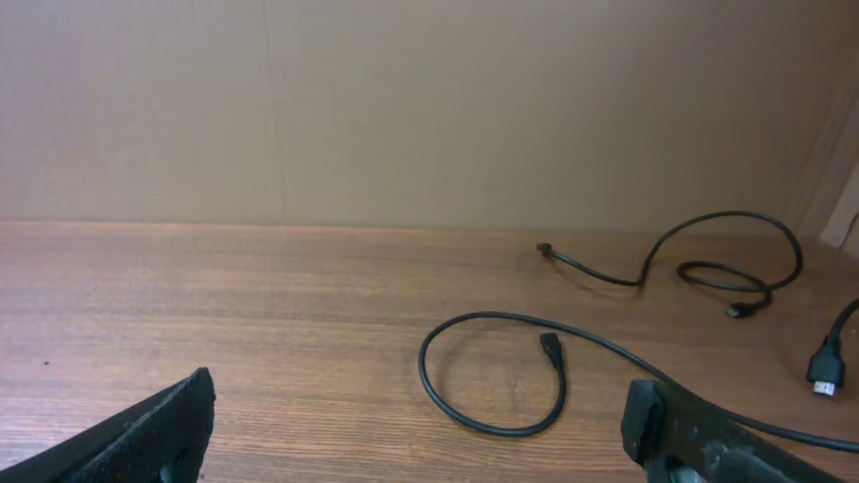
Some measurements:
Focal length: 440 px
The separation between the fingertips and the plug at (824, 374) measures 42.4 centimetres.
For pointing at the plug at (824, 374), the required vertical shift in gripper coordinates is down.
